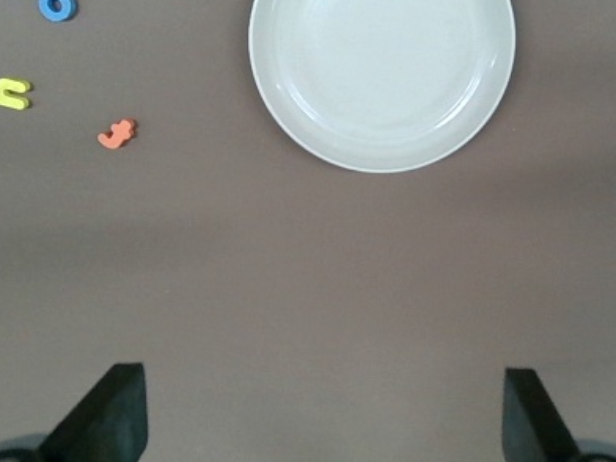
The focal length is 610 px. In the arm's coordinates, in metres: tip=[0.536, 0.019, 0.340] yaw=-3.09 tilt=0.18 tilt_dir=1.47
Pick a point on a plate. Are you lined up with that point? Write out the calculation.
Plate: at (382, 35)
Where the gripper would land: (363, 111)
Gap right in the picture ~ 0.015 m
Gap up in the picture ~ 0.060 m
Picture right, in the arm's axes = (cos(yaw), sin(yaw)) = (cos(-3.09), sin(-3.09)) = (-0.999, -0.052)
Picture up, in the arm's axes = (-sin(yaw), cos(yaw)) = (0.052, -0.999)
Move = gap right * picture right + gap up * picture up = 0.015 * (-0.999, -0.052) + 0.060 * (0.052, -0.999) = (-0.012, -0.061) m
Goal = tip + move = (0.536, 0.019) + (-0.012, -0.061) = (0.524, -0.042) m
Distance to move = sqrt((-0.012)**2 + (-0.061)**2) = 0.062 m
Lined up (within 0.02 m)? 0.062 >= 0.02, so no
